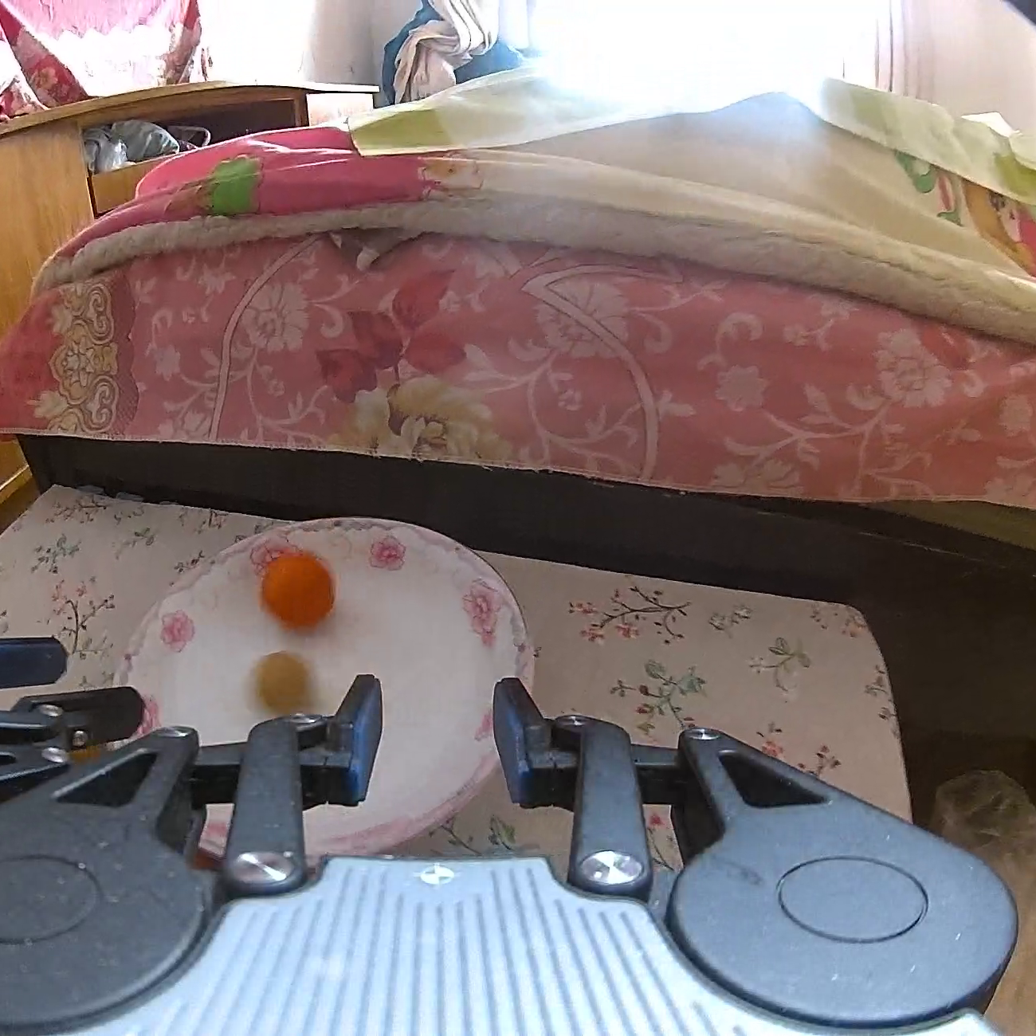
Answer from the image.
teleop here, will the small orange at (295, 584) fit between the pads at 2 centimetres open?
No.
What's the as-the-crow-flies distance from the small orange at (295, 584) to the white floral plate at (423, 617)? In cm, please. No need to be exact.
6
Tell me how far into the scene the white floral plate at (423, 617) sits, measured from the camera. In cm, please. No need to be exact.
28
